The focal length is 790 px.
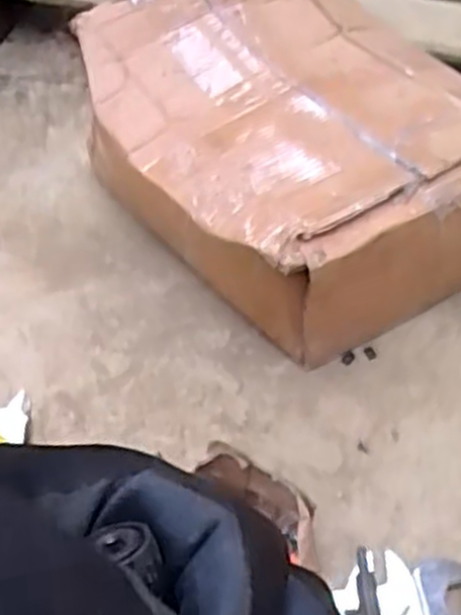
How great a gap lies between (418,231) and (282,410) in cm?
27.2

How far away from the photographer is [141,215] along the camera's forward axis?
0.978m

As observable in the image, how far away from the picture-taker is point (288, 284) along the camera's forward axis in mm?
776

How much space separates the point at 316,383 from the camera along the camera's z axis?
36.43 inches

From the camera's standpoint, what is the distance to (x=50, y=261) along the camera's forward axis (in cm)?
104.3

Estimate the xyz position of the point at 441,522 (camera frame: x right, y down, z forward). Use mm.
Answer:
(214, 216, 811)

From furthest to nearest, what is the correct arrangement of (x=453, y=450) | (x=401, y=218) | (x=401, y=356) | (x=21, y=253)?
(x=21, y=253) → (x=401, y=356) → (x=453, y=450) → (x=401, y=218)

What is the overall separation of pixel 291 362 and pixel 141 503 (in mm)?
757

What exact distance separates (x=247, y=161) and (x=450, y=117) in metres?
0.247

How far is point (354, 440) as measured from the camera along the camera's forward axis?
34.35 inches

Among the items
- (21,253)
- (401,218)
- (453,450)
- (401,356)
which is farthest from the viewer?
(21,253)

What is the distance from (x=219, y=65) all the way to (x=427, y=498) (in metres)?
0.537

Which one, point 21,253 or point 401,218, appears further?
point 21,253

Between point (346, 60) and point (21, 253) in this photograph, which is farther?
point (21, 253)

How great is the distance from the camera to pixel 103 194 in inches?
41.27

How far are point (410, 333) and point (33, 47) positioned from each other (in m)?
0.748

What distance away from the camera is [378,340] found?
94.8cm

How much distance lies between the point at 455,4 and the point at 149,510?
1.186 m

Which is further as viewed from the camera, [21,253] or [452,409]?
[21,253]

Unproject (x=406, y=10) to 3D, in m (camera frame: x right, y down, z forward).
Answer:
(0.274, -0.462, 1.185)

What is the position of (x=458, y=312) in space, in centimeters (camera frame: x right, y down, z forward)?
(28.3, 0.5, 97.1)

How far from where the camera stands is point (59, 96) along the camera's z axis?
1.189 metres

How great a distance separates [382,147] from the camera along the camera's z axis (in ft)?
2.717
